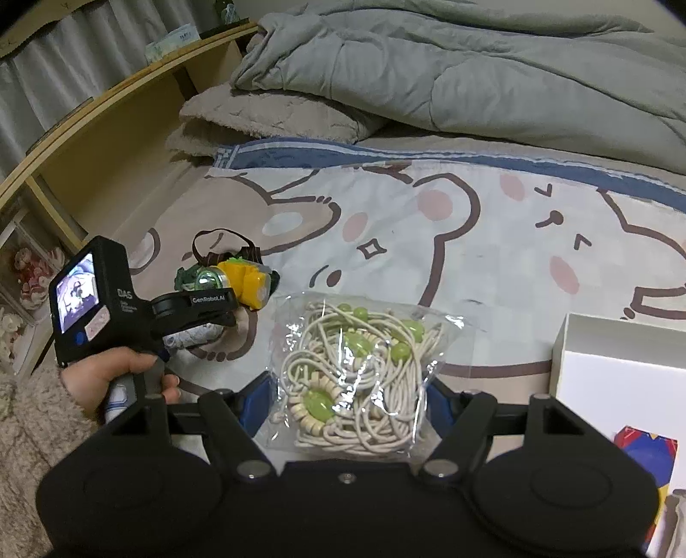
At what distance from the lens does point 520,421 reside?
0.262ft

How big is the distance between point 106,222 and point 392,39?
82.4 cm

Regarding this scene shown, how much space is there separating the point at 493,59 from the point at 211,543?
70.4 centimetres

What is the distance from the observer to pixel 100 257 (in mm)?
182

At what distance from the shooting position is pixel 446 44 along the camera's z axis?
0.481 meters

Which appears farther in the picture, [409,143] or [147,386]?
[409,143]

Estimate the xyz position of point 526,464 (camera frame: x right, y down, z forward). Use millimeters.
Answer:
(36, 34, 52)

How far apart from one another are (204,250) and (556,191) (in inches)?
19.56

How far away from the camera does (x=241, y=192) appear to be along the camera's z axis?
51.0cm

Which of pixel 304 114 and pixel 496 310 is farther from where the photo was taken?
pixel 304 114

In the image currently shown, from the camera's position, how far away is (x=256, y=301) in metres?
0.353

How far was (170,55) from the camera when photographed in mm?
529

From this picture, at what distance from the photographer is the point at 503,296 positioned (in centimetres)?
27.8

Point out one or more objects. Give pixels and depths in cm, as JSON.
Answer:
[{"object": "white open box", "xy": [618, 365], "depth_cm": 19.7}, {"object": "cartoon-print bedsheet", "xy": [471, 241], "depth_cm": 32.4}, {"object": "wooden shelf", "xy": [99, 142], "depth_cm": 62.1}, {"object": "folded grey duvet", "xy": [471, 73], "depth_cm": 44.5}]

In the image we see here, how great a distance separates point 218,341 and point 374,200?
26.2cm

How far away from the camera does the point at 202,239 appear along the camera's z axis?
46.4cm

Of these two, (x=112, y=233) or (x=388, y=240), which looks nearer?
(x=388, y=240)

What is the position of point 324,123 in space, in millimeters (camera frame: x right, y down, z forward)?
(-48, -328, 537)
